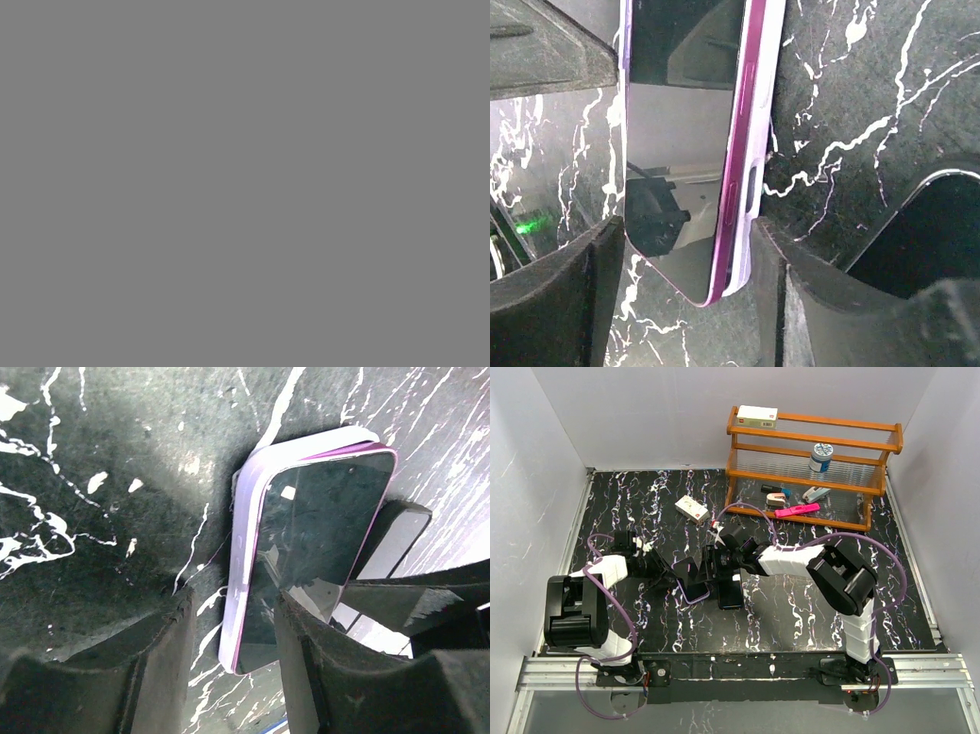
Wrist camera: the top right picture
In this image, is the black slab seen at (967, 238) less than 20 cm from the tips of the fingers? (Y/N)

Y

